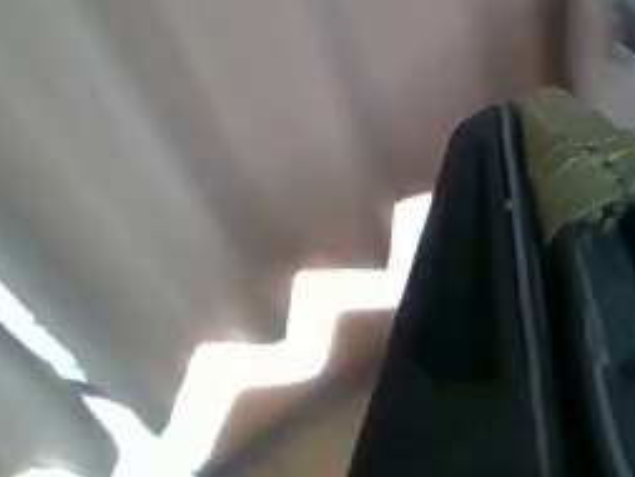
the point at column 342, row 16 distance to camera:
894 mm
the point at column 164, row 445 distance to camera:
1141 mm
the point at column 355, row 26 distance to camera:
920 mm
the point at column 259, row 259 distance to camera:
1064 mm
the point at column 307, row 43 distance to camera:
865 mm
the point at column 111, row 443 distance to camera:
1108 mm
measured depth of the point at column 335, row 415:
1122 mm
